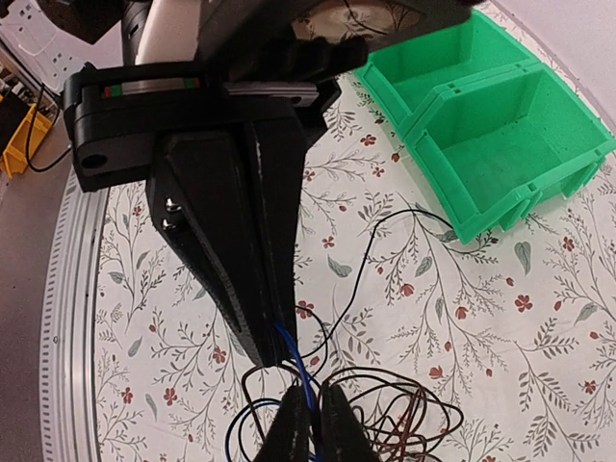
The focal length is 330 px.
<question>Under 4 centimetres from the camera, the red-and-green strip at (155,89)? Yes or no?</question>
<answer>no</answer>
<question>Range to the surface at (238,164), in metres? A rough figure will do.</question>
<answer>about 0.09 metres</answer>
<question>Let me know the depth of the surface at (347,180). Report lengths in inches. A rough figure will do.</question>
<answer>about 13 inches</answer>
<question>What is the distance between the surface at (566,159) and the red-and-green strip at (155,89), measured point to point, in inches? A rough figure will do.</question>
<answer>about 15 inches</answer>
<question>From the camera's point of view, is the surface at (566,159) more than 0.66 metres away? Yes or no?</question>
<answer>no</answer>
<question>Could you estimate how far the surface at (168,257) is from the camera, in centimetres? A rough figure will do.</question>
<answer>about 36 centimetres</answer>
